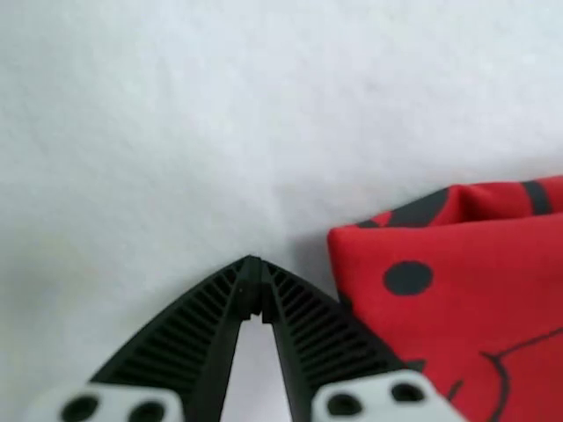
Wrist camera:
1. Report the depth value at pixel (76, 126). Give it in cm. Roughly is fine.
12
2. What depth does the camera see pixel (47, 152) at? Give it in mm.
119
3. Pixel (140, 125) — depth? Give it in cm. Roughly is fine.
12
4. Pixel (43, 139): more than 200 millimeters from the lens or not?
No.
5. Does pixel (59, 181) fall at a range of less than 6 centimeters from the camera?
No.
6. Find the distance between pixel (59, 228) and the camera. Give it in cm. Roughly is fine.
13
